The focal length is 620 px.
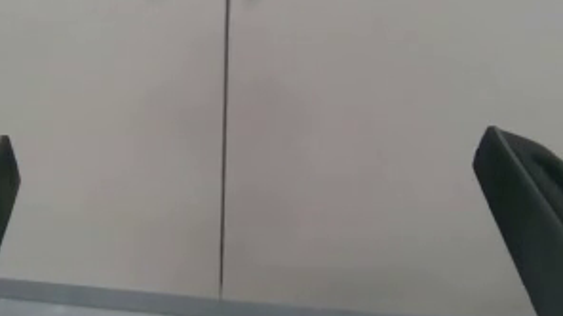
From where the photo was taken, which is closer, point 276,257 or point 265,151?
point 265,151

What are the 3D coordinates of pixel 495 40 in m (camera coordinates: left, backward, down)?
(-0.176, -0.547, -0.097)

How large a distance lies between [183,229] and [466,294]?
1.110 feet

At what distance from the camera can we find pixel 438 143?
611 millimetres

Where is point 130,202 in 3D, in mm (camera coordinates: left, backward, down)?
(161, -646, 48)

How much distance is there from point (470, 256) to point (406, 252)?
0.229ft

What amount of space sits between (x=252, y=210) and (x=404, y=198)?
0.156 meters

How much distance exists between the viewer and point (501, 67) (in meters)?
0.563

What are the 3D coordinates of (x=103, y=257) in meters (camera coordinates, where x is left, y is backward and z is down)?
(0.206, -0.696, 0.116)

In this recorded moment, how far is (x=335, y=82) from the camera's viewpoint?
1.862ft

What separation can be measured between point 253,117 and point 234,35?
85mm

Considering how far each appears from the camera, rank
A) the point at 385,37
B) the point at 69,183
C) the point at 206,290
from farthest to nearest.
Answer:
the point at 206,290 → the point at 69,183 → the point at 385,37

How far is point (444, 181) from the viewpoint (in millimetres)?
641

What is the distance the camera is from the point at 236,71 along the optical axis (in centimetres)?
55.5

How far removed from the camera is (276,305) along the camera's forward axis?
2.672 feet

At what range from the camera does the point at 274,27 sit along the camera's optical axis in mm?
531

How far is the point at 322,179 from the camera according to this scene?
63.5 centimetres

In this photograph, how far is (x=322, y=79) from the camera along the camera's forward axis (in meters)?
0.564

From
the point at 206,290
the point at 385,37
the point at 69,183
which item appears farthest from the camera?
the point at 206,290

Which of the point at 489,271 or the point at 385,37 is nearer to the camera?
the point at 385,37

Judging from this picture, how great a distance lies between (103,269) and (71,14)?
1.043ft

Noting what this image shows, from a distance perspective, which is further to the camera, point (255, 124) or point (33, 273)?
point (33, 273)

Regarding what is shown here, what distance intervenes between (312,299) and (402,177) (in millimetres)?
203
